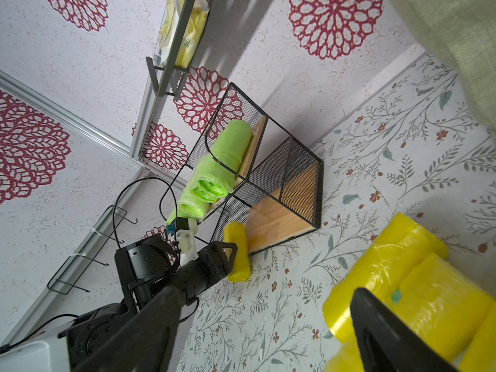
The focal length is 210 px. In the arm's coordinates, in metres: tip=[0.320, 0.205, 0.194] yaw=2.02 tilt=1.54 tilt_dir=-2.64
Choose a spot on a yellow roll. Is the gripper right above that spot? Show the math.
Yellow roll: at (404, 243)
Spot straight below the gripper: below the picture
Error right in the picture ≈ 0.032 m
Error up in the picture ≈ 0.088 m
Picture right, in the arm's axes = (cos(yaw), sin(yaw)) = (cos(2.02), sin(2.02)) = (-0.434, 0.901)
Picture up, in the arm's axes = (-sin(yaw), cos(yaw)) = (-0.901, -0.434)
Move = error right · picture right + error up · picture up = 0.032 · (-0.434, 0.901) + 0.088 · (-0.901, -0.434) = (-0.093, -0.009) m
Goal = tip + move = (0.320, 0.205) + (-0.093, -0.009) = (0.227, 0.196) m
Length of the move = √((-0.093)² + (-0.009)²) = 0.093 m
Lined up (within 0.02 m)? 0.093 ≥ 0.02, so no
